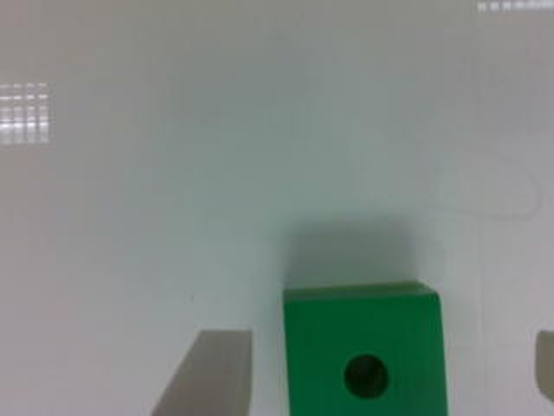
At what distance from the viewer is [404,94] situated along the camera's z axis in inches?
9.11

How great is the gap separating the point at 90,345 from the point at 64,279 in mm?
31

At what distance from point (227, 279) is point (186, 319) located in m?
0.025

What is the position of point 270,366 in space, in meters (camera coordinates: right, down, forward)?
(-0.003, 0.069, 0.231)

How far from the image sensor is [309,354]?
0.663 ft

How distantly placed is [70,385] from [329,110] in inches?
6.44

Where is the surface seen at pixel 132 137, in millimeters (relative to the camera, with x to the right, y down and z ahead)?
(-63, -30, 231)

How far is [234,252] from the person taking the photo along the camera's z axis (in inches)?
9.10

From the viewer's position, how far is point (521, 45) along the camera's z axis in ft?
0.759

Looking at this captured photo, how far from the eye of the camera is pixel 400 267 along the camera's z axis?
0.758ft

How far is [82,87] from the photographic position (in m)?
0.231

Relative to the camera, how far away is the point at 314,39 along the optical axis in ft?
0.759

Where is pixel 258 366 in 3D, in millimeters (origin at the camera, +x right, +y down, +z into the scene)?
(-8, 69, 231)

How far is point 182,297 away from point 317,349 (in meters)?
0.065

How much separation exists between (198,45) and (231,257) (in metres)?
0.093

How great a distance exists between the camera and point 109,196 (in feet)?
0.758

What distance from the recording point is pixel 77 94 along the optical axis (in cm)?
23.1

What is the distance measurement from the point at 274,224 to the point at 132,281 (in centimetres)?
6.6
